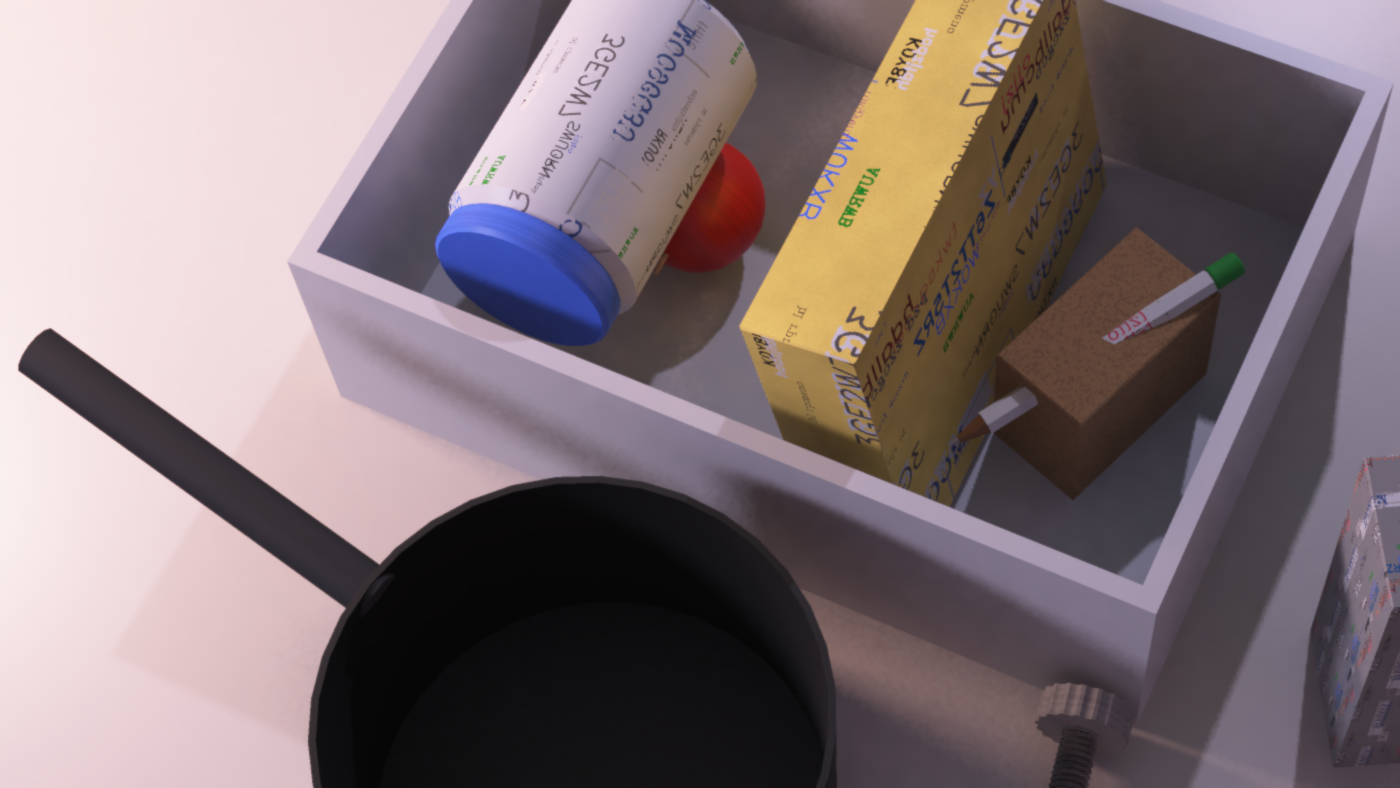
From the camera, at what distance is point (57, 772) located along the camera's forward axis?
118.8cm

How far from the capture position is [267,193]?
51.74 inches

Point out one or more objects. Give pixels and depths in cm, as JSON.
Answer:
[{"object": "box", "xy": [931, 240], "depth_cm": 109.2}, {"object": "jar", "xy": [595, 164], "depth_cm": 113.4}]

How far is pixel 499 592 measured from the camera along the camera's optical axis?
1172mm

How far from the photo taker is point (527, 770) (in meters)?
1.169

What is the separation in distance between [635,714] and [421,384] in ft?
0.551

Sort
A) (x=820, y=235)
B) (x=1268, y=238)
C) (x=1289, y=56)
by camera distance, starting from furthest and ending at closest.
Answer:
(x=1268, y=238) > (x=1289, y=56) > (x=820, y=235)

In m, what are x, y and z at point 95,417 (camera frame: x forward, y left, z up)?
(1.113, 0.239, -0.009)

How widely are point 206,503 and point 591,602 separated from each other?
181 mm

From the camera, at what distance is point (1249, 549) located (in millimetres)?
1196

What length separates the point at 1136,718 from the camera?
1.153 meters

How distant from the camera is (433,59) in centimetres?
119.7

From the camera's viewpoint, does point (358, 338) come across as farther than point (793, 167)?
No

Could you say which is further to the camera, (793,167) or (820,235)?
(793,167)

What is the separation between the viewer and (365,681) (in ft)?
3.689

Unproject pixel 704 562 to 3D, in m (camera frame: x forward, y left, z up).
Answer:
(1.138, -0.002, -0.068)

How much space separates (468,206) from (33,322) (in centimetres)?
26.4

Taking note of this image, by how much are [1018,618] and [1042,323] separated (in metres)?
0.129
